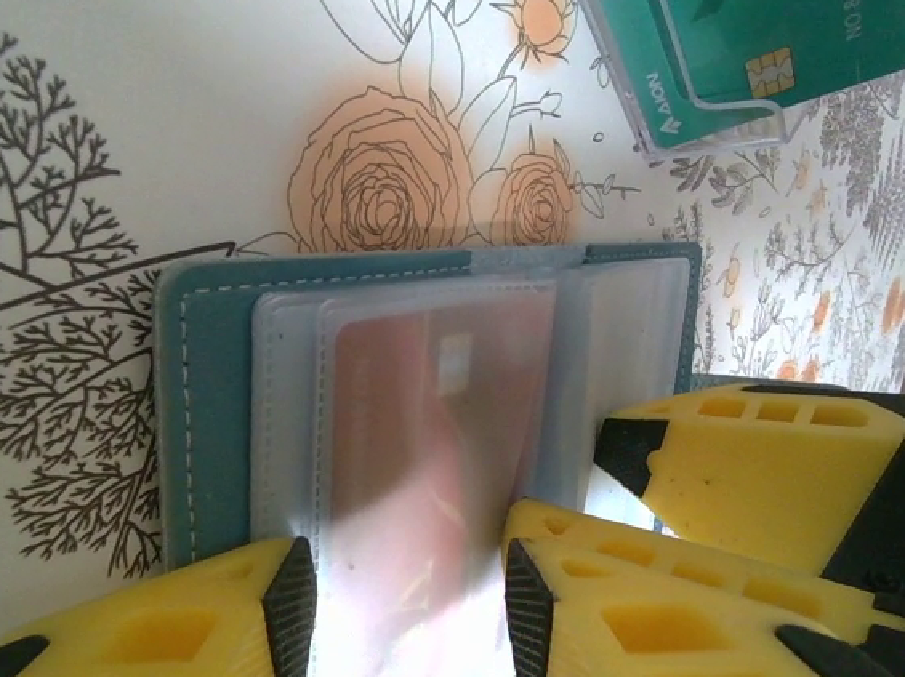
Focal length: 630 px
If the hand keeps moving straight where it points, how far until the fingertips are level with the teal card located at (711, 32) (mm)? roughly 75 millimeters
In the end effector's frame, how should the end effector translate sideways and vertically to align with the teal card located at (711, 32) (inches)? right by 2.5 inches and up by 2.9 inches
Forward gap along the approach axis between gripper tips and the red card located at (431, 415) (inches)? roughly 0.7 inches
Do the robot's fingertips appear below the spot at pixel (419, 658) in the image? no
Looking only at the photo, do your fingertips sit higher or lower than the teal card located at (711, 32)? lower
